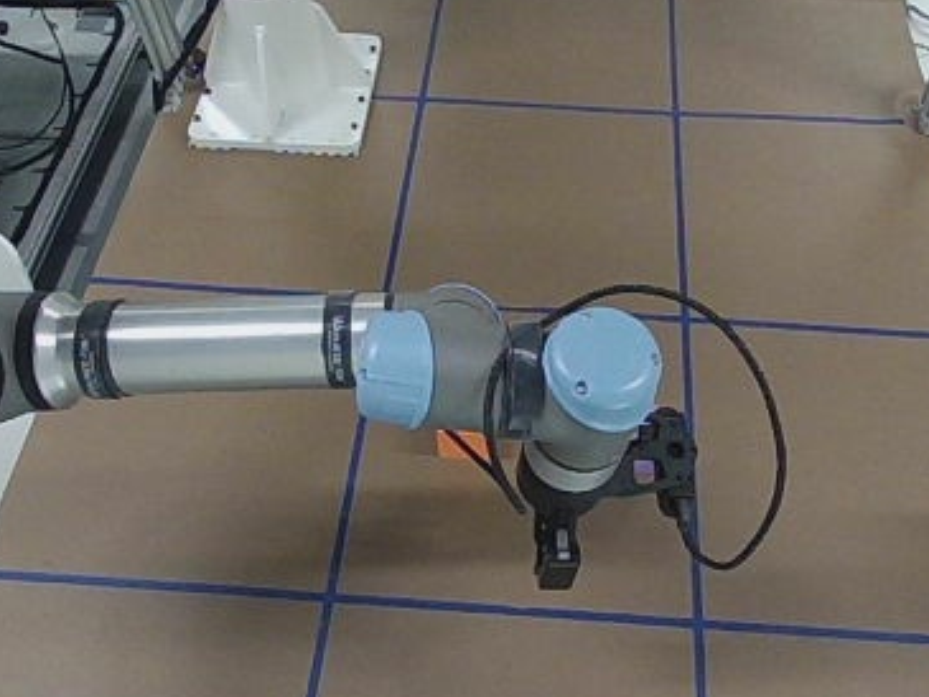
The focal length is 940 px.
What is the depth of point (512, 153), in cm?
140.6
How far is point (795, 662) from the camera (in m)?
0.980
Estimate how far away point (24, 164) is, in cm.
238.6
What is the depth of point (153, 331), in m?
0.719
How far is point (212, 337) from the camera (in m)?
0.720
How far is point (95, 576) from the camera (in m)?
1.032
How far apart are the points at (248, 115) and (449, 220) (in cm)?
36.8
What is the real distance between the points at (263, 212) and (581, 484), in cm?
82.1
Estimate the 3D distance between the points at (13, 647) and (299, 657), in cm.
30.0
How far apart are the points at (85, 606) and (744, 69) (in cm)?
121.6
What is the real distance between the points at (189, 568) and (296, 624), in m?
0.139
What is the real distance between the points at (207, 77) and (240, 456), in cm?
66.1
